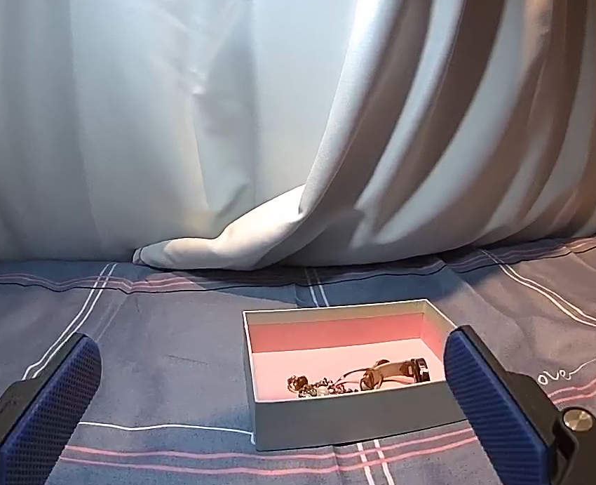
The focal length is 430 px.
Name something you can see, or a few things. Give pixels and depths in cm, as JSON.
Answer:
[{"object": "pale curtain", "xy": [232, 246], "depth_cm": 54.1}]

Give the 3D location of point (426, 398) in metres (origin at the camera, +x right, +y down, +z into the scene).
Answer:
(0.099, 0.121, 0.308)

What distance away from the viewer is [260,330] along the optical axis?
427 mm

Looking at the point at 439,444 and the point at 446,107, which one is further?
the point at 446,107

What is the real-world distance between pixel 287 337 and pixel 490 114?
39.2 centimetres

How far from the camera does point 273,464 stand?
281mm

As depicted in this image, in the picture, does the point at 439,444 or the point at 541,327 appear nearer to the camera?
the point at 439,444

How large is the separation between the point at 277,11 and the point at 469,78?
10.37 inches

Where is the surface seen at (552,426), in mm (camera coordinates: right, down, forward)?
(52, 38, 71)

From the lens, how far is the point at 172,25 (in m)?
0.49

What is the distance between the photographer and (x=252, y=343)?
1.412 ft

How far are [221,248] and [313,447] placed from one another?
0.31 metres

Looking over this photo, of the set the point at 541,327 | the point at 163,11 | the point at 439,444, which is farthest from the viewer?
the point at 163,11

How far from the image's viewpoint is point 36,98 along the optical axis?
45.7cm

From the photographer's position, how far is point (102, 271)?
24.09 inches

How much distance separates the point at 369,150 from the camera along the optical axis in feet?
1.62

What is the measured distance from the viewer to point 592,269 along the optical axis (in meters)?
0.58

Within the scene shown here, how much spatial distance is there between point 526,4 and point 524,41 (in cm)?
5.6
